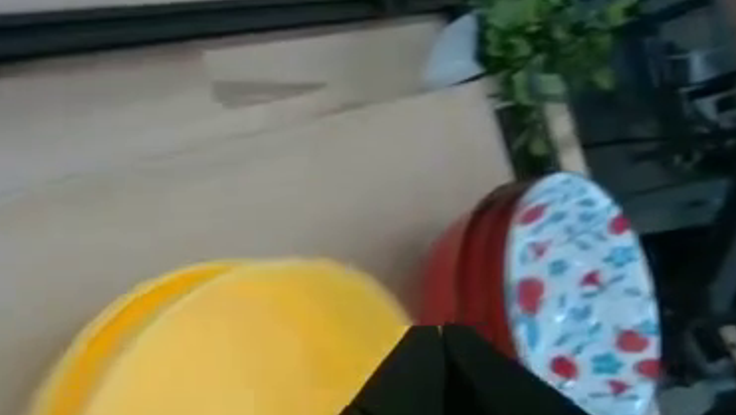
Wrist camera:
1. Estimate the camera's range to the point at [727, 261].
The camera is 60.9 centimeters from the point at [727, 261].
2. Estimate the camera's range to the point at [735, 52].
The camera is 154.9 centimeters from the point at [735, 52].
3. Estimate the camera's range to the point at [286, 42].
The camera is 48.9 centimeters from the point at [286, 42].
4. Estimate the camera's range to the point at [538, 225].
The camera is 30.8 centimeters from the point at [538, 225].
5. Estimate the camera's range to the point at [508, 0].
The camera is 49.5 centimeters from the point at [508, 0].
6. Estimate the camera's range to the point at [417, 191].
The camera is 32.7 centimeters from the point at [417, 191].
